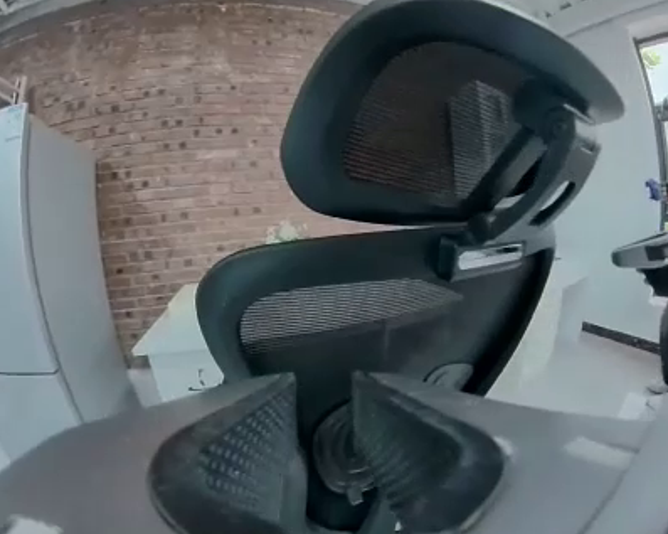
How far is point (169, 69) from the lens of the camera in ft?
3.125

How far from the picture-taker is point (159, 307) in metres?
1.153

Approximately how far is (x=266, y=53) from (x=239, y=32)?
0.204 m

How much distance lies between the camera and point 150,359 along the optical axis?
68.8 centimetres

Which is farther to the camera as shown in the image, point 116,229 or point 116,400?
point 116,229

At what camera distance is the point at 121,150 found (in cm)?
95.7

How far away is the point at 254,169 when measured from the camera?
3.982ft

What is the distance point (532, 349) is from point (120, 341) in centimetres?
232.7

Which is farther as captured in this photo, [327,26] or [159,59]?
[327,26]

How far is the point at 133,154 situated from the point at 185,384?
43.36 inches

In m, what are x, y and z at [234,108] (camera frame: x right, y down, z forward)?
(-0.511, -0.815, 1.117)

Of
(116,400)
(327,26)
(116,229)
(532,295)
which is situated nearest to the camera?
(532,295)

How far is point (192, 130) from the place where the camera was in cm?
106.7

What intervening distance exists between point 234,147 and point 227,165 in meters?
0.103

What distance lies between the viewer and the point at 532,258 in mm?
337

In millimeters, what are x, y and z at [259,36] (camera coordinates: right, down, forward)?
(-410, -1289, 1072)

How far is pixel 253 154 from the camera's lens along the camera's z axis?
1.197 m

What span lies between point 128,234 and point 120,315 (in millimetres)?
431

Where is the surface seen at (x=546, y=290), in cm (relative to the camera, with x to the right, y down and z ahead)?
(122.3, 14.9, 122.7)

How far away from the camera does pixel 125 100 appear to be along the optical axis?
906 millimetres

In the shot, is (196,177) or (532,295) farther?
(196,177)

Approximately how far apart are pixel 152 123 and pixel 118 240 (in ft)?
1.999

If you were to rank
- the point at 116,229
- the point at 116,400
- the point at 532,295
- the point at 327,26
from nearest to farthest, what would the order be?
1. the point at 532,295
2. the point at 116,400
3. the point at 116,229
4. the point at 327,26
